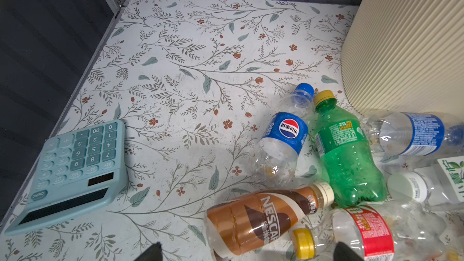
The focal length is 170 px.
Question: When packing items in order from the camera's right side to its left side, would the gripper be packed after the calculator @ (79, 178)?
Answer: no

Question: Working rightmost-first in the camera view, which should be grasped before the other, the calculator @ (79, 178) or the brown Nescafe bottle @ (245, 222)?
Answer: the brown Nescafe bottle

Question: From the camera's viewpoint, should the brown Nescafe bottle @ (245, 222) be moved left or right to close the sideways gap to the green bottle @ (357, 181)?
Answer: right

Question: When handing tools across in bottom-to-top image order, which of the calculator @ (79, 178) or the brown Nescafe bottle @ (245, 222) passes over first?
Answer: the brown Nescafe bottle

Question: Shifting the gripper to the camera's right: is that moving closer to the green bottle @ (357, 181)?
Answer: yes

